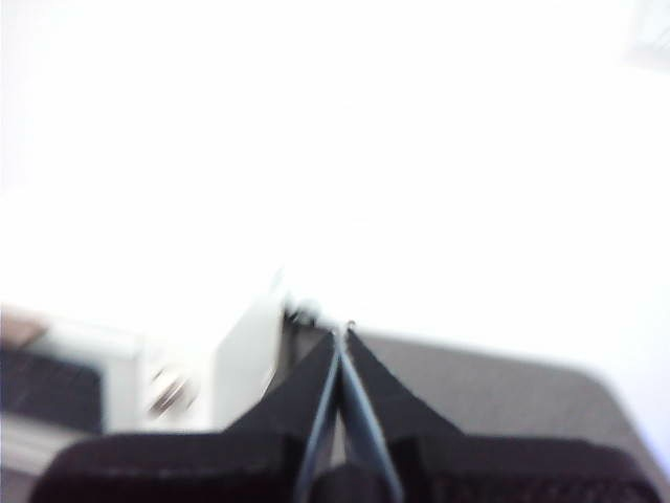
(1) how far the oven at (157, 383) from pixel (206, 102)
Solution: 45.7 centimetres
(2) Distance from camera to pixel (440, 141) minus distance to pixel (171, 244): what is it?
Solution: 16.4 centimetres
(3) Find the distance between pixel (152, 254) and pixel (543, 41).
Solution: 55.9 centimetres
(4) how far between pixel (171, 244) and pixel (39, 211)
Solution: 17.2 centimetres
(5) Is the oven at (157, 383) out past 49 centimetres from the camera? Reply YES or NO.
Solution: NO
(6) Measure how far pixel (648, 329) and pixel (440, 141) are from each other.
Solution: 46.1 centimetres
